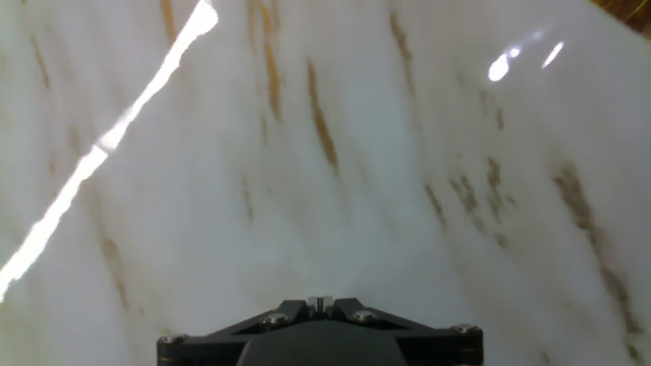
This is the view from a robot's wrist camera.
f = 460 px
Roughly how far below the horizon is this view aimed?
Around 83°.
